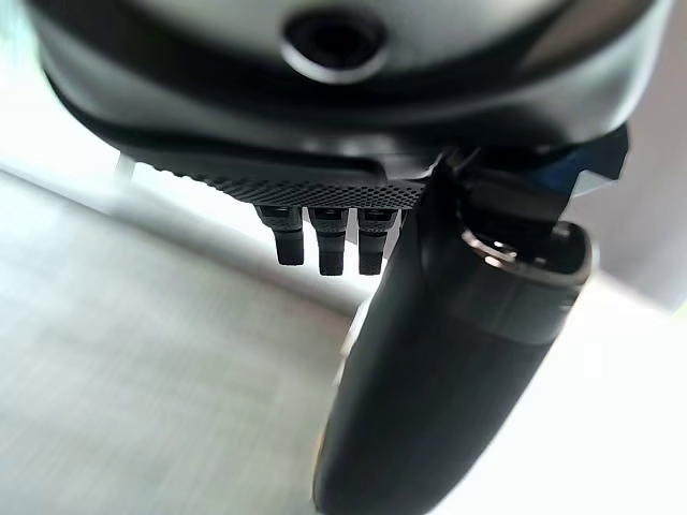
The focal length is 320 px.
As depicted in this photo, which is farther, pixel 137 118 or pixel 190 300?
pixel 190 300

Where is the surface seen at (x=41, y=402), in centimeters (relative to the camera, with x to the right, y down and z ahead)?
(-52.1, 21.8, 52.6)

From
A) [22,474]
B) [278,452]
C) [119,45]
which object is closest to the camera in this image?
[119,45]

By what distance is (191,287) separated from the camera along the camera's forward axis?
0.837 meters

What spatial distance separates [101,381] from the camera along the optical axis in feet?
1.941

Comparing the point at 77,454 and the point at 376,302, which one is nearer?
the point at 376,302

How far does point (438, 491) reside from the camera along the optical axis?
0.101 metres

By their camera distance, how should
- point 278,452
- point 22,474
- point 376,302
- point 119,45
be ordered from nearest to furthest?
point 119,45 → point 376,302 → point 22,474 → point 278,452

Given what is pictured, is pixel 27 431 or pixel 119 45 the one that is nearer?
pixel 119 45

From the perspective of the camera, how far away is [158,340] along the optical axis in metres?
0.694

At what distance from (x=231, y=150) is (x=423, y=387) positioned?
2.49 inches

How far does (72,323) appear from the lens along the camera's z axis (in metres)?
0.638

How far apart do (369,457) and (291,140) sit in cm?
8.9

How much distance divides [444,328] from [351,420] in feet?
0.155

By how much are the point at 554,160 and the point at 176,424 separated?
72.4 cm

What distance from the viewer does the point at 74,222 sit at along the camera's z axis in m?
0.804

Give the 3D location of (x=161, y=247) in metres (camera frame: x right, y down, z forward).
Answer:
(-0.534, -0.062, 0.881)

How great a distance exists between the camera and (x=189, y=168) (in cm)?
7.4

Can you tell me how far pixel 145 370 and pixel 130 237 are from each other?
395 millimetres

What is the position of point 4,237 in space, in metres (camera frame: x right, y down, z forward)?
(-0.763, -0.070, 0.690)

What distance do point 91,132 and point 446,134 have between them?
70 mm

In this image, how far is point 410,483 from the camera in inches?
3.73

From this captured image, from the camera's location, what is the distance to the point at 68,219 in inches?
31.57
